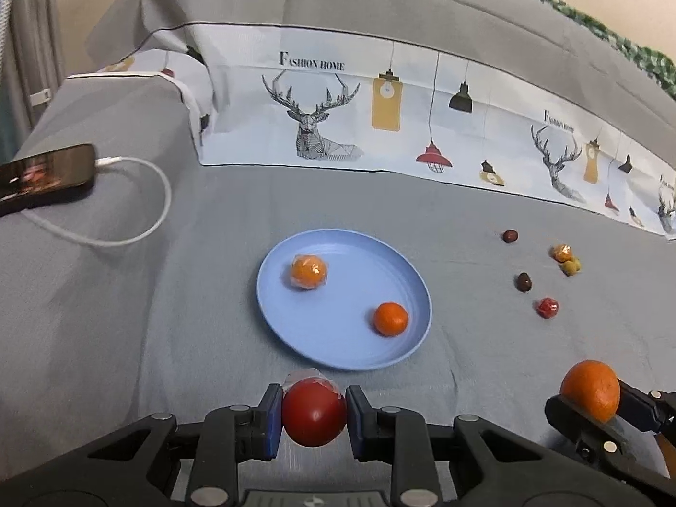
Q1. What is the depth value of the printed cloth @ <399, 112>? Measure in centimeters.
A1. 63.8cm, roughly.

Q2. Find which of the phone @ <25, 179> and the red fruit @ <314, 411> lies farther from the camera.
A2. That's the phone.

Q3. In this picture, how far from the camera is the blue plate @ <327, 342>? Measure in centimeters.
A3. Maybe 37.9cm.

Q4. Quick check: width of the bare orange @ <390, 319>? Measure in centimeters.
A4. It measures about 4.1cm.

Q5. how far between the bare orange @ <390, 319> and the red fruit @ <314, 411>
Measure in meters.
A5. Straight line: 0.274m.

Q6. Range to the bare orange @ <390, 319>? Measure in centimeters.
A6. Roughly 38.3cm from the viewpoint.

